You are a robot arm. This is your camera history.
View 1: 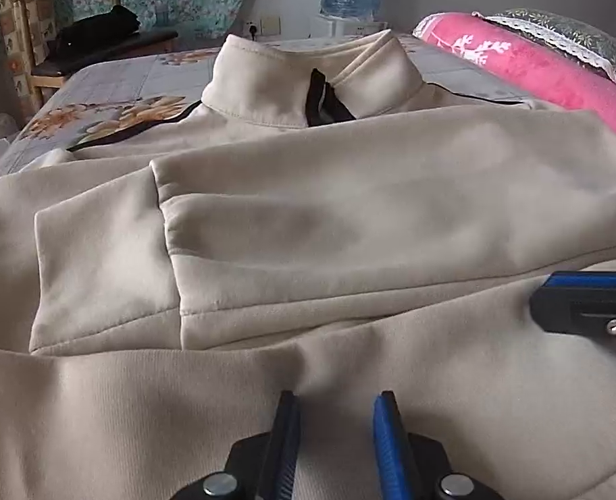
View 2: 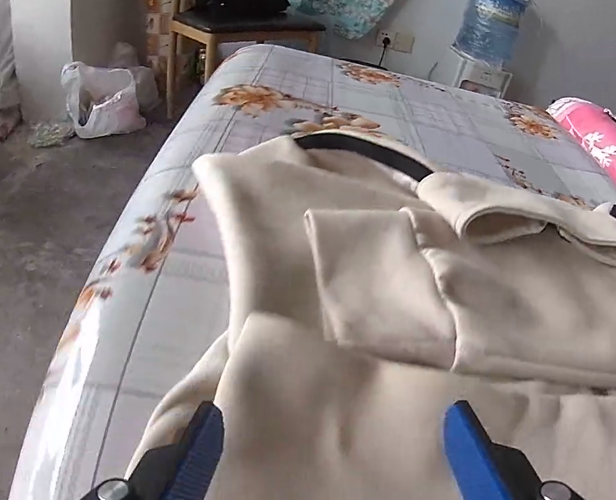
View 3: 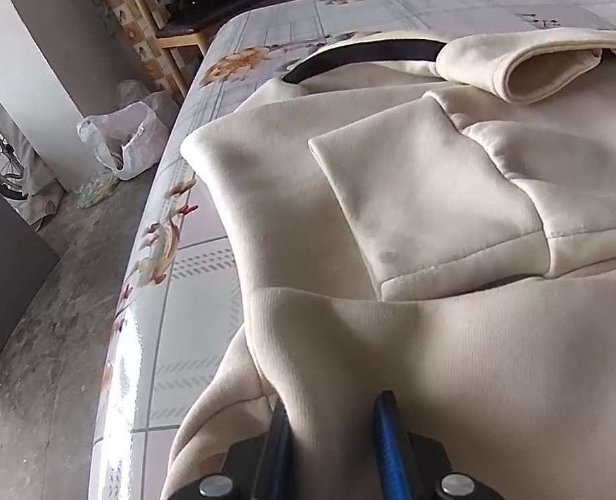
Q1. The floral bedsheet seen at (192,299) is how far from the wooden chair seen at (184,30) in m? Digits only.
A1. 1.086

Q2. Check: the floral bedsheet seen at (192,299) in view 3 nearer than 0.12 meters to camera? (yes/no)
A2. No.

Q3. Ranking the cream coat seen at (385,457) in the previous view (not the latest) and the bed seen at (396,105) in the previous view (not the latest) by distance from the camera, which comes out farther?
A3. bed

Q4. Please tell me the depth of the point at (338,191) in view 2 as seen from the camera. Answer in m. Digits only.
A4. 0.290

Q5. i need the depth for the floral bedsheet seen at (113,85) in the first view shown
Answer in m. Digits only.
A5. 0.455

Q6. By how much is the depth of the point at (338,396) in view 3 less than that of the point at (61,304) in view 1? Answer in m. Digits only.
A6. 0.039

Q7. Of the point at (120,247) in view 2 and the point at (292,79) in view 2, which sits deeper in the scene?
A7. point at (292,79) in view 2

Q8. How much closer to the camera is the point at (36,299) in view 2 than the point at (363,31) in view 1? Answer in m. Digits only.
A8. 0.802

